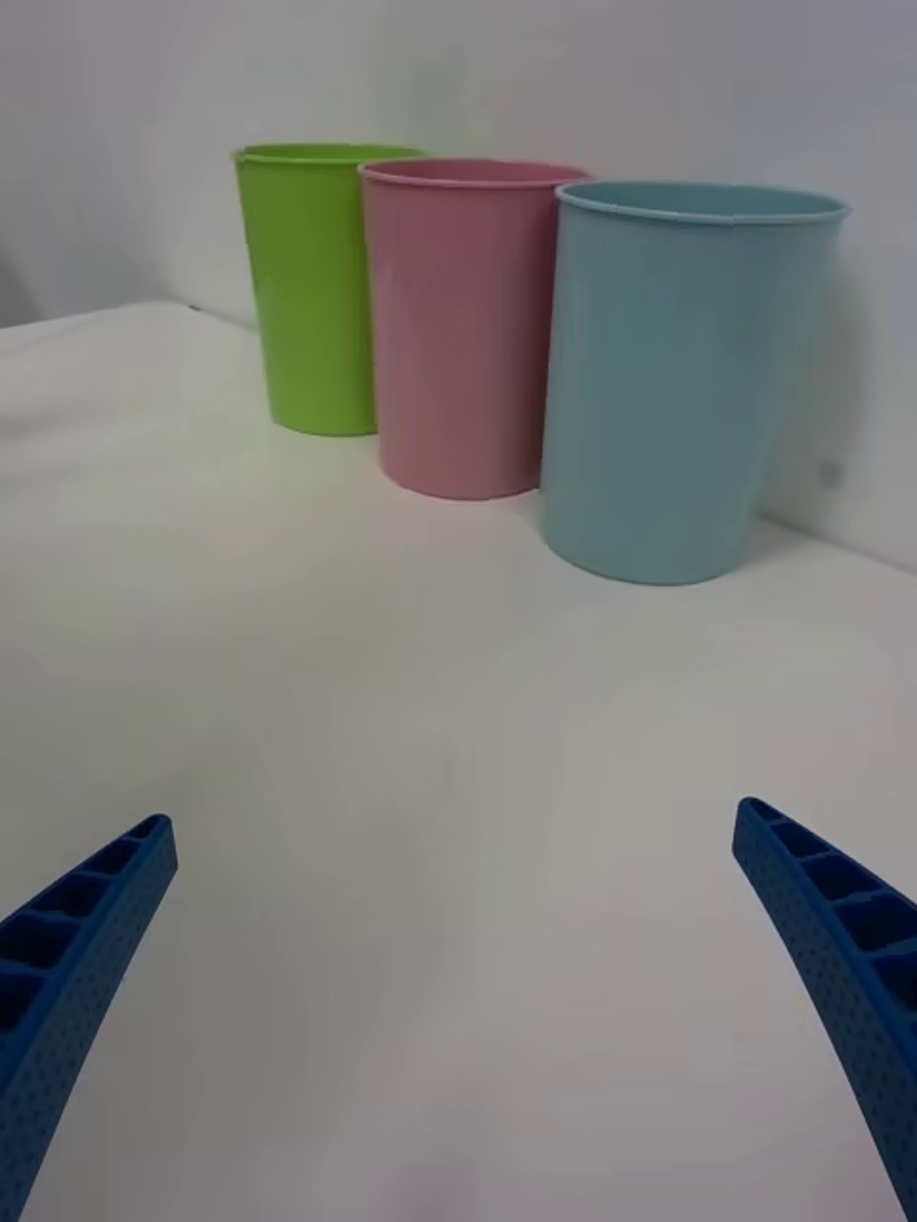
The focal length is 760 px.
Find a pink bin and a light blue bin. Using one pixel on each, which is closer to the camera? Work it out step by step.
Pink bin: pixel (459, 281), depth ≈ 49.4 cm
Light blue bin: pixel (677, 346), depth ≈ 40.6 cm
Comparison: 40.6 < 49.4
Closer: light blue bin
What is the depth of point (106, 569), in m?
0.502
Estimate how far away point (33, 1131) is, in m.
0.086
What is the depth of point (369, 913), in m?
0.300
